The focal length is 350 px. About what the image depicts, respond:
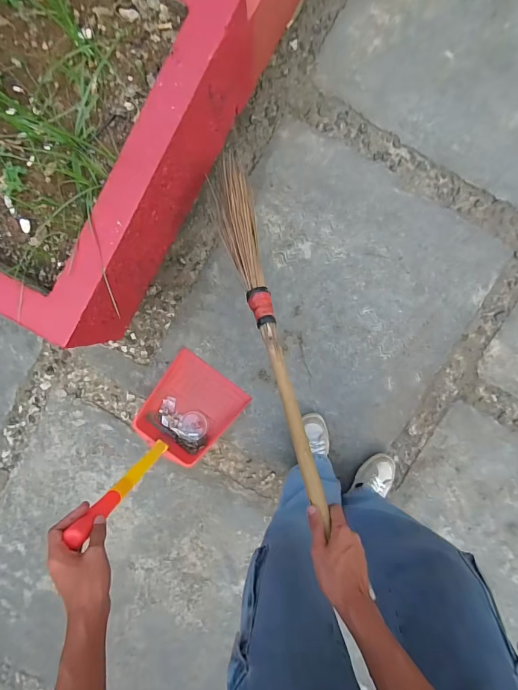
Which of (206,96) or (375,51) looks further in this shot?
(375,51)

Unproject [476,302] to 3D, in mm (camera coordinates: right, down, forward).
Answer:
(686, -135, 1079)

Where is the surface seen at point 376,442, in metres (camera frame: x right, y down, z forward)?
(0.387, 0.321, 1.122)

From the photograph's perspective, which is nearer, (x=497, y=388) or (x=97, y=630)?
(x=97, y=630)

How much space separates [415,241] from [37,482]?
146.6 centimetres

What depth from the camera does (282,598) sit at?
560 millimetres

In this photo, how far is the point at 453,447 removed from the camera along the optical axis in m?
1.11

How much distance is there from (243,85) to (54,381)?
1039mm

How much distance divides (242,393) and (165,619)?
850 millimetres

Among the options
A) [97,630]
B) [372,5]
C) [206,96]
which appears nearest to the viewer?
[97,630]

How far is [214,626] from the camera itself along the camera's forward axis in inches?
46.65

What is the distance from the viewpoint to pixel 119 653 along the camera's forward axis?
1.19m

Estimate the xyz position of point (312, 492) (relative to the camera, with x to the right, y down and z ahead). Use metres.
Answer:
(0.088, 0.241, 0.559)

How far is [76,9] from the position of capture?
2.382 feet

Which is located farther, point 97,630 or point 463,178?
point 463,178

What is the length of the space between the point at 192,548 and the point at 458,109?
1620 mm

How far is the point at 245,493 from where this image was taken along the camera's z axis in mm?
1163

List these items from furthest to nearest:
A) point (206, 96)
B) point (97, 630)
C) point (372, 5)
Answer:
point (372, 5) > point (206, 96) > point (97, 630)

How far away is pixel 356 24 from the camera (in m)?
1.05

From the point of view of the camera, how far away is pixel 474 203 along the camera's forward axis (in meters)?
1.06

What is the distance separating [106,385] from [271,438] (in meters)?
0.57

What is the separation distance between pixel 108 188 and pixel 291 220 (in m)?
0.57

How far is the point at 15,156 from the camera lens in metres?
0.77
